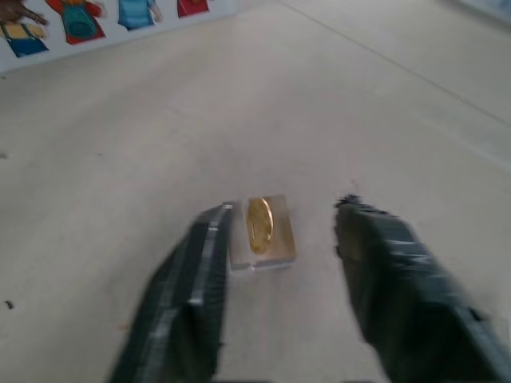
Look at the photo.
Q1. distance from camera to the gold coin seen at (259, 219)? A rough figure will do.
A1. The gold coin seen at (259, 219) sits about 15cm away.

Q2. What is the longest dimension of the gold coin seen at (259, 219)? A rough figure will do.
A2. close to 3cm

